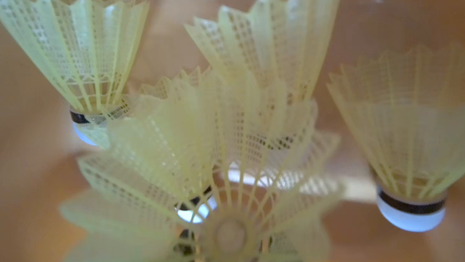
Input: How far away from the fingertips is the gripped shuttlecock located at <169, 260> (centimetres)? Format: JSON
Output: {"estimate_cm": 3}
